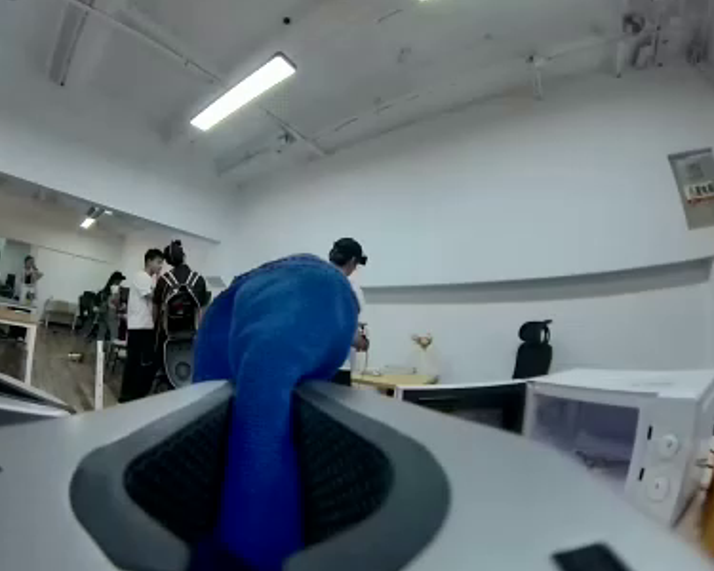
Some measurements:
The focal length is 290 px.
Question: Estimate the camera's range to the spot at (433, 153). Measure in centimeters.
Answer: About 260.0 centimeters.

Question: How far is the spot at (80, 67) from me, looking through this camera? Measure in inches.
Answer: About 57.9 inches.

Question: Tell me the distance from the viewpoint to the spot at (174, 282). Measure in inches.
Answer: About 85.9 inches.

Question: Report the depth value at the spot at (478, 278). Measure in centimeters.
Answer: About 236.5 centimeters.

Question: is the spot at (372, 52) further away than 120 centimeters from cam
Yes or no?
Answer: Yes.

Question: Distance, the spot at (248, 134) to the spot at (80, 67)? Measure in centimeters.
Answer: About 211.5 centimeters.

